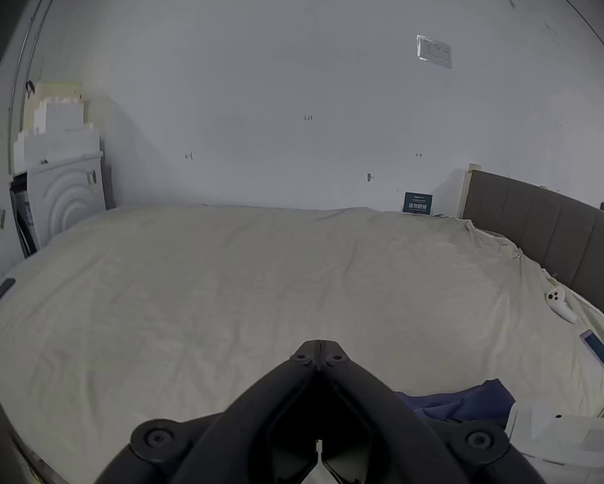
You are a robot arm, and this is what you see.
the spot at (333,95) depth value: 40 inches
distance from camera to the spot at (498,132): 39 inches
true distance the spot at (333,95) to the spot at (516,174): 52 inches
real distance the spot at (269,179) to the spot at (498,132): 57 inches
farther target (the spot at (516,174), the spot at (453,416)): the spot at (516,174)
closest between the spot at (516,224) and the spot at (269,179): the spot at (516,224)
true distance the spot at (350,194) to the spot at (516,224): 33 inches
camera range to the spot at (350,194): 48 inches
